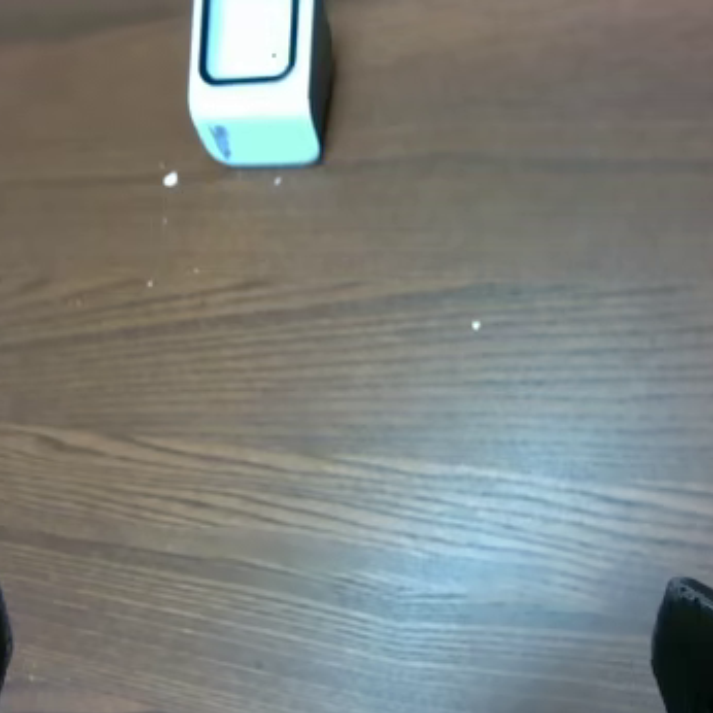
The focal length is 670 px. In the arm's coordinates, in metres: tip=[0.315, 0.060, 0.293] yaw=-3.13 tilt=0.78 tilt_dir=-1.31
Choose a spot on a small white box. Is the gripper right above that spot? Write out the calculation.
Small white box: at (262, 48)
Spot straight below the gripper: (459, 599)
Error right in the image ≈ -0.106 m
Error up in the image ≈ 0.351 m
Image right, in the arm's axes = (cos(yaw), sin(yaw)) = (cos(-3.13), sin(-3.13)) = (-1.000, -0.012)
Image up, in the arm's axes = (-sin(yaw), cos(yaw)) = (0.012, -1.000)
Move = error right × image right + error up × image up = -0.106 × (-1.000, -0.012) + 0.351 × (0.012, -1.000) = (0.110, -0.350) m
Target = tip + move = (0.315, 0.060) + (0.110, -0.350) = (0.425, -0.290) m
Length of the move = √(0.110² + (-0.350)²) = 0.367 m
Lined up (within 0.02 m)? 0.367 ≥ 0.02, so no
